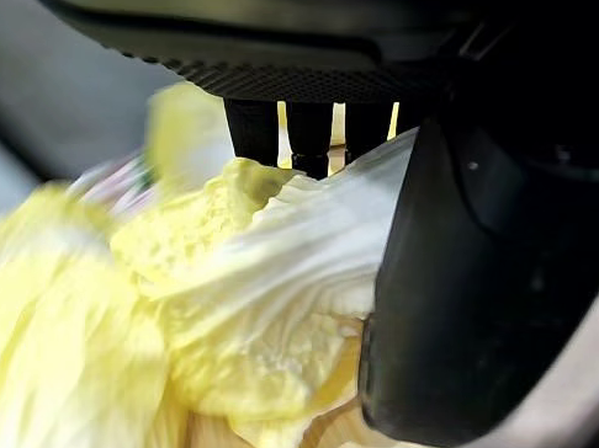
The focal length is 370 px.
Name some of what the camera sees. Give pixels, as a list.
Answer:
- pale yellow cabbage [237, 278]

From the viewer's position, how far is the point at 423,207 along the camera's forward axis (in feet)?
0.197

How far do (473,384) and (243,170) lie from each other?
8.8 centimetres

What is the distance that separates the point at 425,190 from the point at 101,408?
116mm

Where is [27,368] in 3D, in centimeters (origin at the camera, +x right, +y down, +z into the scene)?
(-8.7, 4.7, 13.2)

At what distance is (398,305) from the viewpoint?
7.0 centimetres

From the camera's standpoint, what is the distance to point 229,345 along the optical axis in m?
0.113

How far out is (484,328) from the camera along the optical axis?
60 millimetres

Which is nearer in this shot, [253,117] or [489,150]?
[489,150]

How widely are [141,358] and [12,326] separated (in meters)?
0.058

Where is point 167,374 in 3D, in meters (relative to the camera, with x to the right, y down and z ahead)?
(-0.040, 0.046, 0.122)

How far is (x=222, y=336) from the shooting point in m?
0.113

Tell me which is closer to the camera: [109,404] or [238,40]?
[238,40]

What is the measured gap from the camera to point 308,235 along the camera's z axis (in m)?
0.102

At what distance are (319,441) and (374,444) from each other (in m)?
0.016

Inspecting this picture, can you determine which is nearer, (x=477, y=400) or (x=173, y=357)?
(x=477, y=400)

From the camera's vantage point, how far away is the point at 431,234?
0.059m

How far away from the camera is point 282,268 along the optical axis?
104 mm
